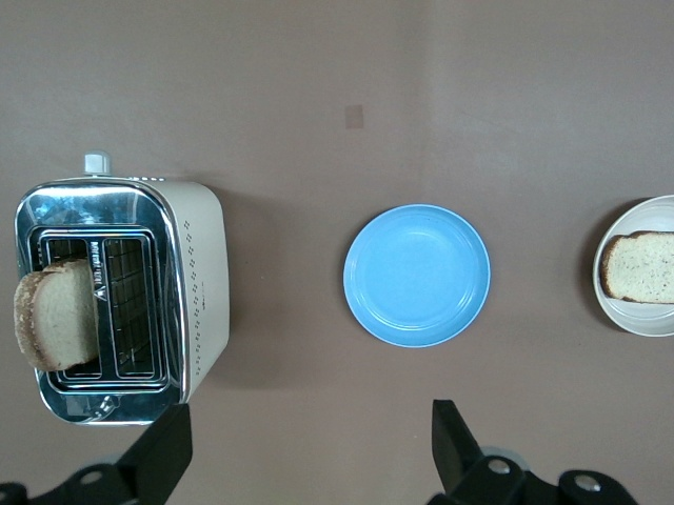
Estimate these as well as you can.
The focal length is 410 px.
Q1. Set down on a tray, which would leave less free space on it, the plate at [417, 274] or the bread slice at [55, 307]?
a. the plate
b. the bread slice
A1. a

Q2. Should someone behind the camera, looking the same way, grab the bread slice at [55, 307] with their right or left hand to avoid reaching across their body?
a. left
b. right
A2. a

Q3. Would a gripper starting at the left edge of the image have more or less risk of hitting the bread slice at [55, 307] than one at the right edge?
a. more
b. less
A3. a

